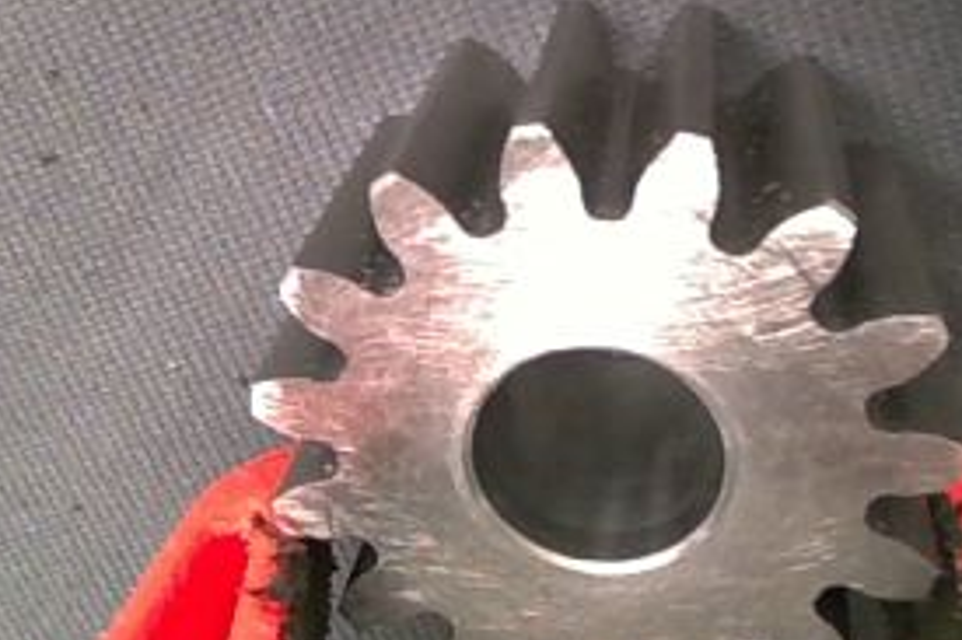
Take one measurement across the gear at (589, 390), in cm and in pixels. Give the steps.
Physical span ≈ 3.6 cm
Edge pixels: (297, 531), (836, 273)
Apparent span = sqrt((836 - 297)^2 + (531 - 273)^2) = 598 px
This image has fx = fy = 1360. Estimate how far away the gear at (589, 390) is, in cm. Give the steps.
Distance from the camera = focal length * physical span / apparent span = 1360 * 3.6 / 598 = 8.2 cm
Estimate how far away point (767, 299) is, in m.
0.072
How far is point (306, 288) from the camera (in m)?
0.076
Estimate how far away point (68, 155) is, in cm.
10.1
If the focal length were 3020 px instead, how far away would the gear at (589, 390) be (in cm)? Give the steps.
Distance from the camera = focal length * physical span / apparent span = 3020 * 3.6 / 598 = 18.2 cm
